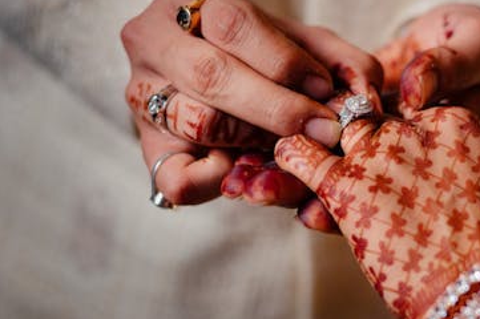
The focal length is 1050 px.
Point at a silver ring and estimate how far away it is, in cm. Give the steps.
Location: (154, 190)
Opposite edges: (160, 157), (161, 208)
Apparent size = sqrt((161 - 160)**2 + (208 - 157)**2) = 51 px
True size ~ 2.1 cm
Distance from the camera = focal length * true size / apparent size = 1050 * 2.1 / 51 = 43.2 cm
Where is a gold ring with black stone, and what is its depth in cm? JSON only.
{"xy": [193, 9], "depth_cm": 40.7}
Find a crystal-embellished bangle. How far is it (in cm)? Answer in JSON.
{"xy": [464, 290], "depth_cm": 37.0}
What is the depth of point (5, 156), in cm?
53.2
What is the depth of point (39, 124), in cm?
52.0
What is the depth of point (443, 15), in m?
0.47
